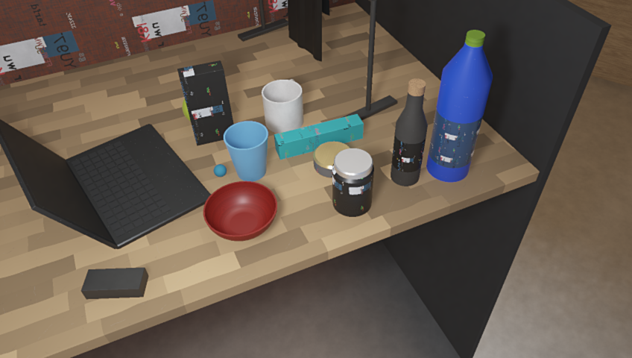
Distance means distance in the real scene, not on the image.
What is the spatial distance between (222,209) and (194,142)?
0.777 feet

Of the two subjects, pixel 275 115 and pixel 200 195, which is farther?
pixel 275 115

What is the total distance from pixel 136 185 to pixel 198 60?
0.49 meters

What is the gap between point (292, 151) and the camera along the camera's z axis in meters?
1.10

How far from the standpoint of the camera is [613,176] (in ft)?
7.47

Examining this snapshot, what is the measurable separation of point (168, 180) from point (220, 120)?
0.17 meters

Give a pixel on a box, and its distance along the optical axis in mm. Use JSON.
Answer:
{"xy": [206, 101], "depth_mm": 1075}

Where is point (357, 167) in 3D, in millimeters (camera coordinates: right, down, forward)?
(74, -21, 913)

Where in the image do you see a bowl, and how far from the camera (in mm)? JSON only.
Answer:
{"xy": [240, 210], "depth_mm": 1000}

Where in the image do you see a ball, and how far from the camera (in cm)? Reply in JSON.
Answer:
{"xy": [220, 170], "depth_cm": 105.6}

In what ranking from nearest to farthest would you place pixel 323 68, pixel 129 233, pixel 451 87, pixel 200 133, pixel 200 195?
pixel 451 87, pixel 129 233, pixel 200 195, pixel 200 133, pixel 323 68

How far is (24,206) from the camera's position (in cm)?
103.0

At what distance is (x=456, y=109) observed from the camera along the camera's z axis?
91.7cm

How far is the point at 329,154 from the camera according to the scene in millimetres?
1064

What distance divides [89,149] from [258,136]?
1.291 feet

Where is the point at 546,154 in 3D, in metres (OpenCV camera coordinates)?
(0.465, -0.050, 1.024)

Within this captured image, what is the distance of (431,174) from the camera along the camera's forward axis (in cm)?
105.8

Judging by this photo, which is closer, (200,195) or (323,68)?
(200,195)

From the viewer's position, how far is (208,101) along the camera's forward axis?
1.08 metres

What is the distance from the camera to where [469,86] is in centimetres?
87.9
